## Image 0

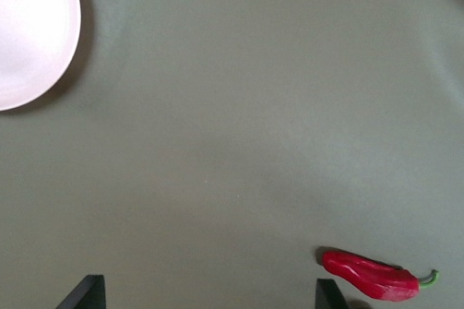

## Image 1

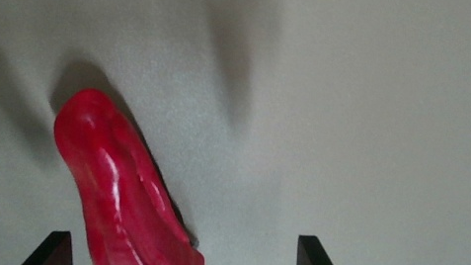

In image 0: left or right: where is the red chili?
right

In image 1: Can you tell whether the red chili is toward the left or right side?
left

